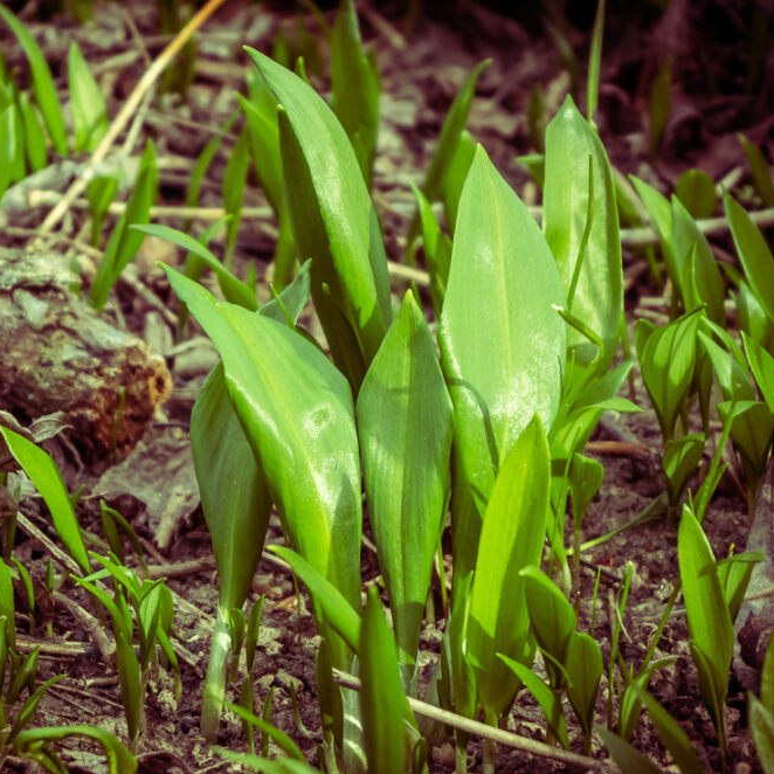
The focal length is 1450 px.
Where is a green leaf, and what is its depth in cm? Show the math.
Position in the image: (406, 463)
Opposite edges: (406, 295), (409, 665)
Size in pixels = sqrt((409 - 406)**2 + (665 - 295)**2) = 370 px
Actual size ~ 12.3 cm
Distance = focal length * actual size / size in pixels = 1450 * 12.3 / 370 = 48.2 cm
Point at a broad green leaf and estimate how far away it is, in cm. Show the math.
Position in the image: (296, 447)
Opposite edges: (172, 269), (341, 739)
Size in pixels = sqrt((341 - 172)**2 + (739 - 269)**2) = 499 px
Actual size ~ 16.4 cm
Distance = focal length * actual size / size in pixels = 1450 * 16.4 / 499 = 47.7 cm
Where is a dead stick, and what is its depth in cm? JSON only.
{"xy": [496, 732], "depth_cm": 46.2}
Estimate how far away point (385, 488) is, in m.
0.481
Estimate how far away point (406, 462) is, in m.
0.481
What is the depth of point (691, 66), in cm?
100.0
